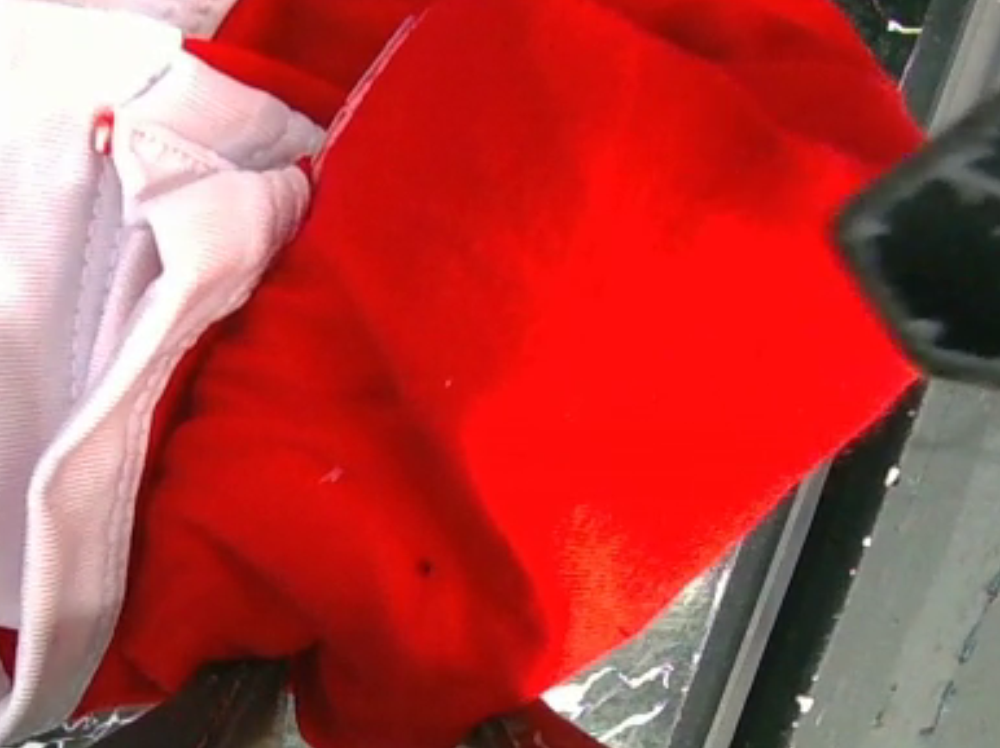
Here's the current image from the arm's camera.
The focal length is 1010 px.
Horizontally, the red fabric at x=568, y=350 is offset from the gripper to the right.
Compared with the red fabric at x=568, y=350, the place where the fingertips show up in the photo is lower.
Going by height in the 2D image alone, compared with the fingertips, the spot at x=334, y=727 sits lower.
